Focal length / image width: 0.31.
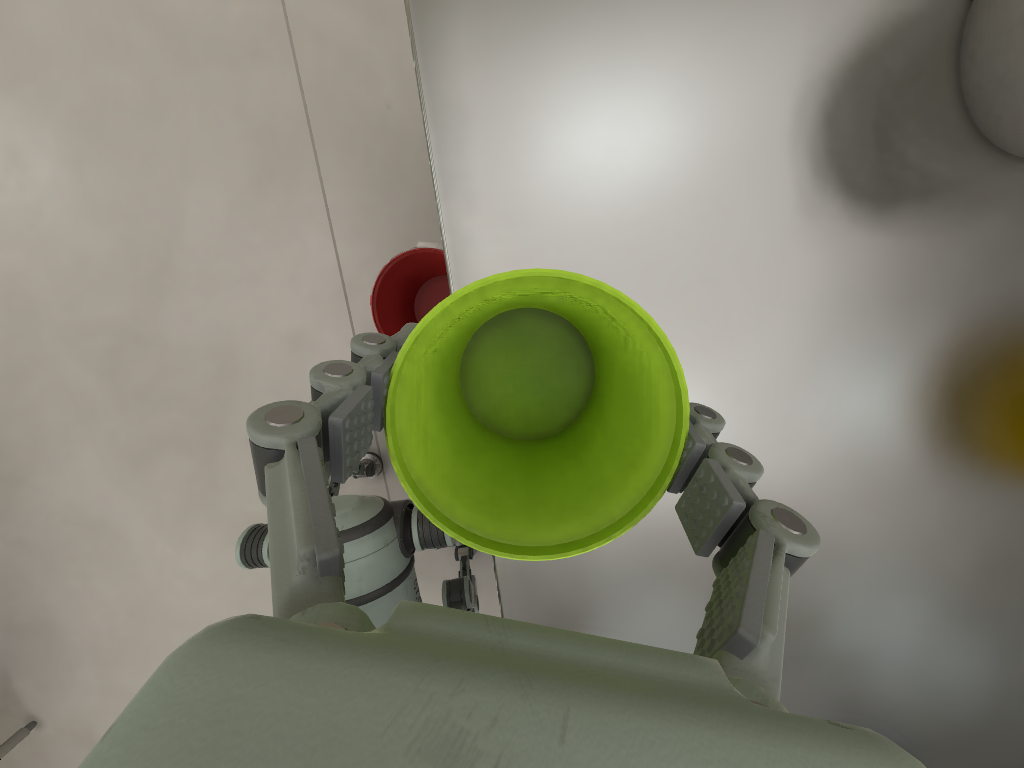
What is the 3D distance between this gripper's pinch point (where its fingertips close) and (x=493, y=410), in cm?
6.2

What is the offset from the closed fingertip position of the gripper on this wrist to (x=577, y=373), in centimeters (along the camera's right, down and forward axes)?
(2.7, -0.5, 5.1)

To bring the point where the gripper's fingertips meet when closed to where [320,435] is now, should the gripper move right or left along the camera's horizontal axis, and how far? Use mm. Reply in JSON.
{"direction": "left", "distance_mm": 56}

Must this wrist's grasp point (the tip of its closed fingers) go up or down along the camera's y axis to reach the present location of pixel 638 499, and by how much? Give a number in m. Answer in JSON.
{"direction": "down", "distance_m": 0.042}

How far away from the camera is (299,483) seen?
7.0 centimetres

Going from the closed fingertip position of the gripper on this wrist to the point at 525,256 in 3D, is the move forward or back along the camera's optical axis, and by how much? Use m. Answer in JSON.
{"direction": "forward", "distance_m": 0.118}

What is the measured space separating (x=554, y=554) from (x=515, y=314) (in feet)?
0.39

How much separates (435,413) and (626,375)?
0.272 feet

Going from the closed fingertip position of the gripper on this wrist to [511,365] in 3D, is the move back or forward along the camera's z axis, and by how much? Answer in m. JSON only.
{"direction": "forward", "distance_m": 0.051}

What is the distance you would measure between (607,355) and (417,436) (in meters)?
0.09

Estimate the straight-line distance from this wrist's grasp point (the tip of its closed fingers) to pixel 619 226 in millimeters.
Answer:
175

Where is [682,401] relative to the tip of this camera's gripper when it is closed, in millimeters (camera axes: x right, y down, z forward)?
(44, 6, -35)

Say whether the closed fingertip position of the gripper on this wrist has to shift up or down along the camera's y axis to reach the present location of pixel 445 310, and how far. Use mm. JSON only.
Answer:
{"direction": "up", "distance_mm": 22}

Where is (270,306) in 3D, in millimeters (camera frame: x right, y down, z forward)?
(-756, -243, 1133)

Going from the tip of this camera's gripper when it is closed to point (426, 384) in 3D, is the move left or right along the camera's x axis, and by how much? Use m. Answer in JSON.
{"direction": "left", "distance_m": 0.043}

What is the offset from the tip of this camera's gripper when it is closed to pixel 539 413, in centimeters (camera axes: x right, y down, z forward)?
(0.6, 1.8, 5.6)

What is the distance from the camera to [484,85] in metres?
0.24

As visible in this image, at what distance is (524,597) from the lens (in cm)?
32.5

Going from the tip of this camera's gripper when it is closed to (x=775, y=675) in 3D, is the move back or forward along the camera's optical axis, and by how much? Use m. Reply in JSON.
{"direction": "back", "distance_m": 0.087}

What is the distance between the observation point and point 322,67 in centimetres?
100.5
